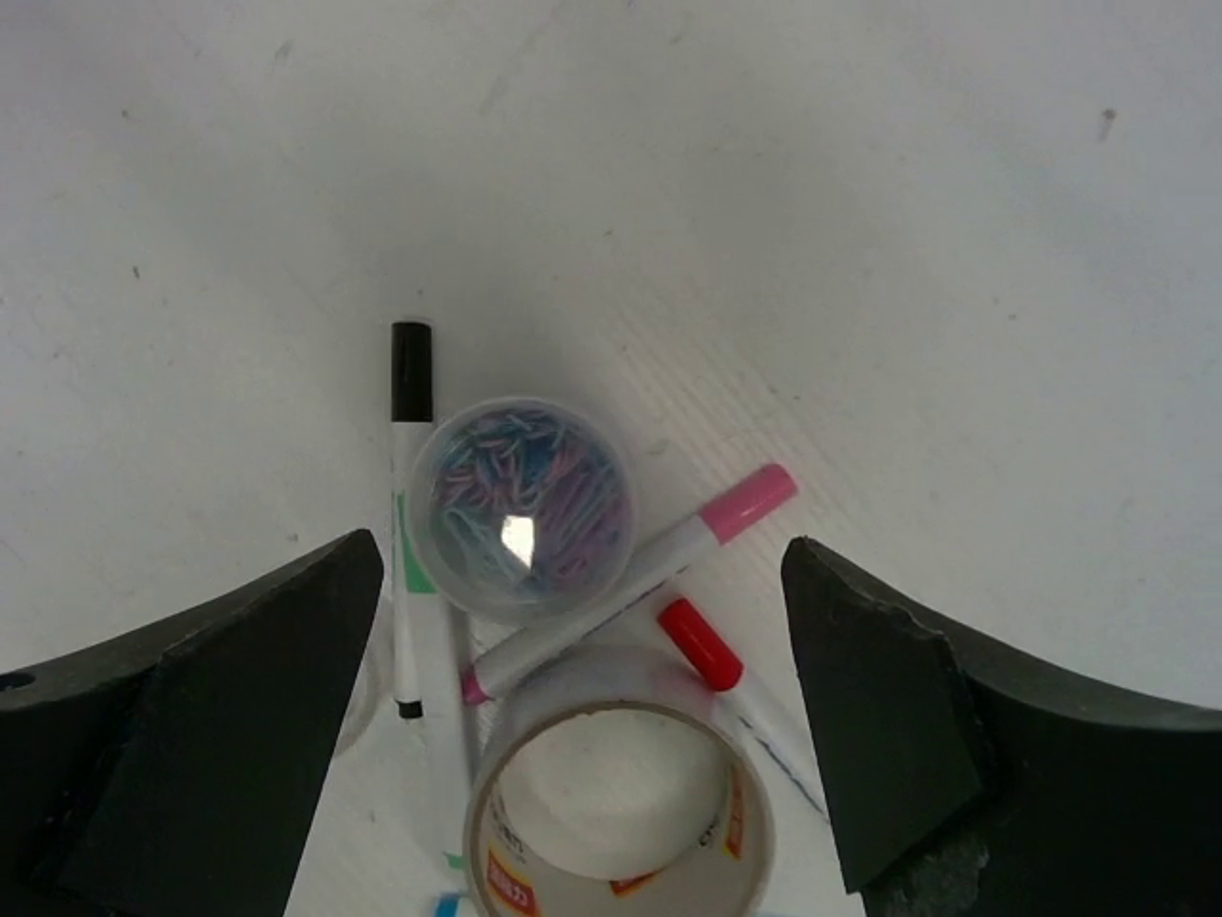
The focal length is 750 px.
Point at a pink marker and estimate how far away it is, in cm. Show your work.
Position in the image: (753, 497)
Opposite edges: (464, 694), (788, 474)
Apparent span = sqrt((788 - 464)^2 + (694 - 474)^2) = 392 px
Actual span ≈ 12.3 cm
Depth = focal length * actual span / apparent span = 750 * 12.3 / 392 = 23.5 cm
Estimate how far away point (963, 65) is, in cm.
23.3
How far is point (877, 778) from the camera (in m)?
0.099
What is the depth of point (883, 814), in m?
0.098
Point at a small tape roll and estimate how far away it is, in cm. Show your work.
Position in the image: (715, 877)
Opposite edges: (476, 781), (758, 781)
Apparent span = 758 - 476 = 282 px
Actual span ≈ 7.8 cm
Depth = focal length * actual span / apparent span = 750 * 7.8 / 282 = 20.7 cm
